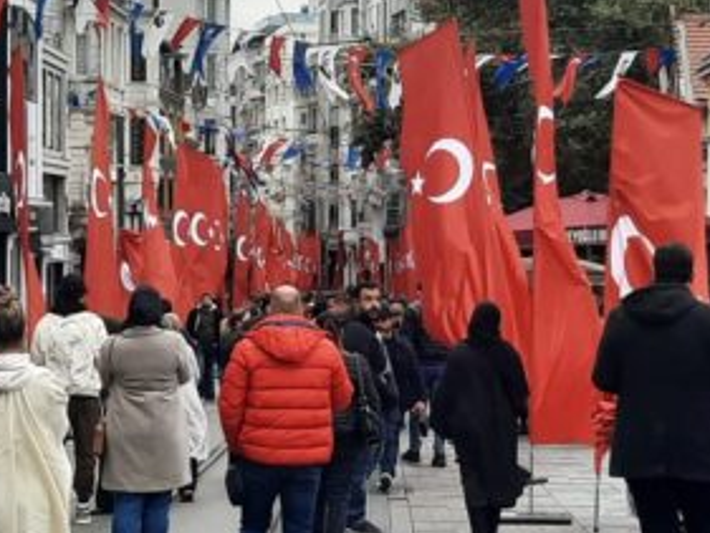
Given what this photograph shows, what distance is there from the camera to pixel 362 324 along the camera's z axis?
15.3m

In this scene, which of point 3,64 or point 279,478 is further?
point 3,64

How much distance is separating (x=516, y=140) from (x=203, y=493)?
92.6 ft

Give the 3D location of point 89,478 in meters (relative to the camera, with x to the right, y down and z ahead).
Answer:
(-2.04, 1.63, 14.86)

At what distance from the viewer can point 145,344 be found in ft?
35.1

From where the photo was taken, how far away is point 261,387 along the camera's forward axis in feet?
32.6

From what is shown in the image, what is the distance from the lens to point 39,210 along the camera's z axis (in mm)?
49372

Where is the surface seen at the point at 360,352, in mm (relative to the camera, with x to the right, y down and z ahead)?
(37, 653, 14727)

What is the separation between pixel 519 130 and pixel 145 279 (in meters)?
22.6

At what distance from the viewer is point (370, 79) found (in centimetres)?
3756

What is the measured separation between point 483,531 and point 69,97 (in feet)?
144

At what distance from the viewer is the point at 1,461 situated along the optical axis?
8.34 meters

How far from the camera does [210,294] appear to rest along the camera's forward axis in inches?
1056

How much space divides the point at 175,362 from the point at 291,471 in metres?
1.20

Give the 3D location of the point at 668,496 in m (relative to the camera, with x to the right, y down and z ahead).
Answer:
(1.47, 1.08, 9.11)

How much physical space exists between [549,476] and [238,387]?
9292mm

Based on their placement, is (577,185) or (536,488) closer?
(536,488)

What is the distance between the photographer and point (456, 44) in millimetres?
13882

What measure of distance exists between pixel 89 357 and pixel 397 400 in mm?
3182

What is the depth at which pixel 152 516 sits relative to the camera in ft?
35.2

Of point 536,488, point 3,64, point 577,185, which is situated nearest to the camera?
point 536,488

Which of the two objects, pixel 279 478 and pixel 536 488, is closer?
pixel 279 478

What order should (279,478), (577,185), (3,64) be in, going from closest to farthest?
(279,478), (3,64), (577,185)
